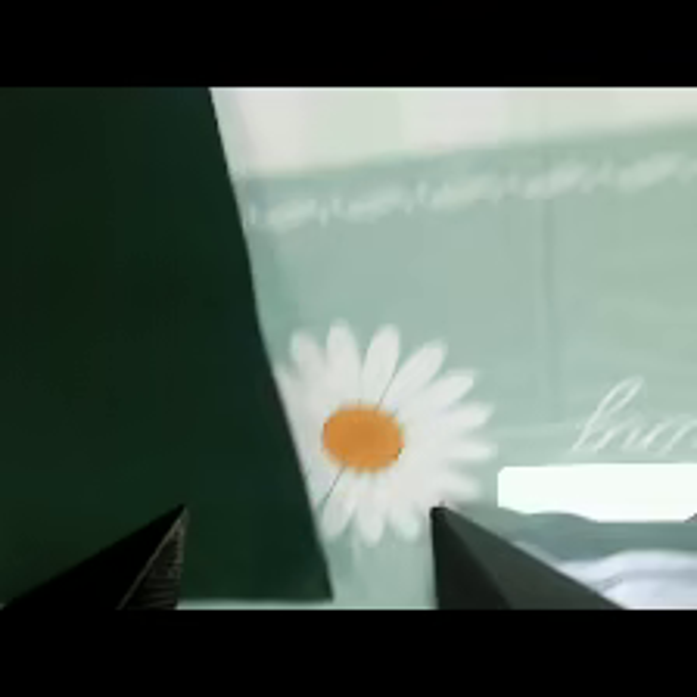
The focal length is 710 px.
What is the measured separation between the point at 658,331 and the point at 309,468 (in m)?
0.17

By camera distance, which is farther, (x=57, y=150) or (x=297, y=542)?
(x=297, y=542)

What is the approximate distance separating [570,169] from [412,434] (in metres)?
0.14

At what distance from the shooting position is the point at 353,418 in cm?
34.4

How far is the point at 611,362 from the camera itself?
320 millimetres

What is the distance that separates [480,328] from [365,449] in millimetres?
81

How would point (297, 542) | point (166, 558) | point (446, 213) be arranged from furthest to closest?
point (297, 542)
point (446, 213)
point (166, 558)

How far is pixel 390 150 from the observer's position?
0.960 ft

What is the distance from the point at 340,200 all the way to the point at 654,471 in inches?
7.66

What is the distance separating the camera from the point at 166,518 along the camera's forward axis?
0.18 meters

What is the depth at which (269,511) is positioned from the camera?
36.9 cm

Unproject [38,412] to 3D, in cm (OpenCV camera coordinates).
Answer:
(-13.1, 1.2, 35.5)

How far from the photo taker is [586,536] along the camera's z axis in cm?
35.6

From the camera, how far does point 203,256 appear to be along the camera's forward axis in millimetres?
317

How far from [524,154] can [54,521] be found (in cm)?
29.2

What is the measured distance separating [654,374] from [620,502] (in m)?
0.07

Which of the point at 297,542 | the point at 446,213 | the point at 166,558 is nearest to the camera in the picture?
the point at 166,558

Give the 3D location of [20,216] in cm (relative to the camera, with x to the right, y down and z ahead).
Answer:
(-12.5, -7.7, 31.6)

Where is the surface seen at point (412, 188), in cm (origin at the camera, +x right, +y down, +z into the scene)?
(4.6, -8.4, 29.8)

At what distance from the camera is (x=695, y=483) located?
0.34m

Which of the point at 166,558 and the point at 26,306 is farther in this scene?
the point at 26,306

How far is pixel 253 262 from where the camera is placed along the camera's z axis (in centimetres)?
31.8
